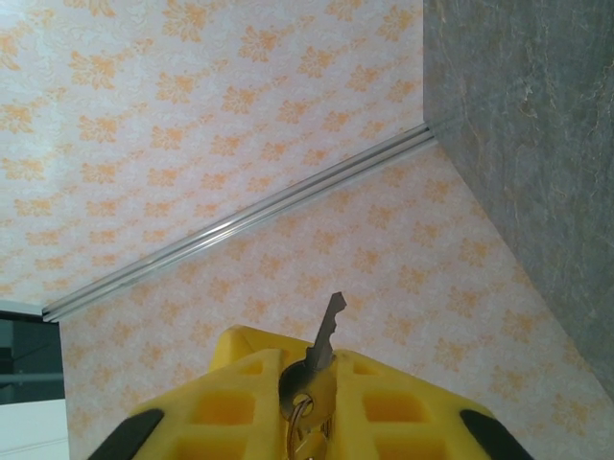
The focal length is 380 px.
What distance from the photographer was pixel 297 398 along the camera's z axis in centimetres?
7.8

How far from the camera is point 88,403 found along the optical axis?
2.579ft

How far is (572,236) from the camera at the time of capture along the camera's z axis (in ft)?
1.326

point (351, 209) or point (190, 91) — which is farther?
point (351, 209)

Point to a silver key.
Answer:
(326, 335)

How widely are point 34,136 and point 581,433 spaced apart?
0.873m

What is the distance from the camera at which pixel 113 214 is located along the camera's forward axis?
0.672 m

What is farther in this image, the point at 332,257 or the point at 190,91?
the point at 332,257

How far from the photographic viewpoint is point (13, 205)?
57.1 centimetres

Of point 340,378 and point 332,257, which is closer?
point 340,378

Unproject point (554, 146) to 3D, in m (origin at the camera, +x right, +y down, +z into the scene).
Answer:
(0.237, -0.079, 0.363)

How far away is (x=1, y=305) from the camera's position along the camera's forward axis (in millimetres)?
805

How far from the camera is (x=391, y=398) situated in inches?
2.81

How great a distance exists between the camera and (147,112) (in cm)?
51.3

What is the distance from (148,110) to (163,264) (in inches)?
16.43

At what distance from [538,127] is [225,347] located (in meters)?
0.390

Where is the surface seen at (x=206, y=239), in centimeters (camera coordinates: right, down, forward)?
(-22.7, 2.7, 81.9)

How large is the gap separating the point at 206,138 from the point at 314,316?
380 millimetres
